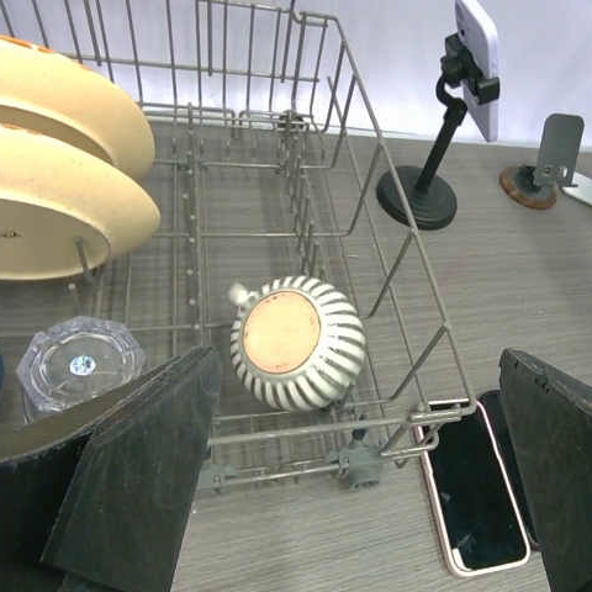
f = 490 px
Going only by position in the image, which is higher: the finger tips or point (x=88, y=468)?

The finger tips

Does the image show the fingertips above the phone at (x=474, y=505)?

Yes

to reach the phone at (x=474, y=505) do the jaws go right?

Yes

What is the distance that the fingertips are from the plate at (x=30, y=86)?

Around 32.2 cm

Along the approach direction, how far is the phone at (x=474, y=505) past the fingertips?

Around 4.8 cm

